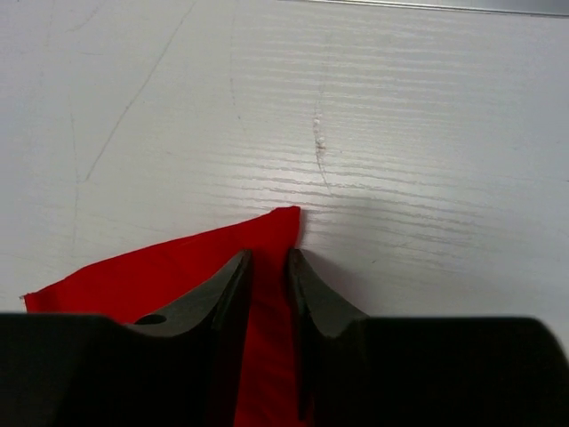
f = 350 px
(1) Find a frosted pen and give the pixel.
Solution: Not visible
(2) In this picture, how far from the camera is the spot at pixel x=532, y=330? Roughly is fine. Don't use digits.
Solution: Thirty-three millimetres
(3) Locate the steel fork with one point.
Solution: Can't see any steel fork
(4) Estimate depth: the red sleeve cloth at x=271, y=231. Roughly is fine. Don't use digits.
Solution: One hundred fifty-four millimetres
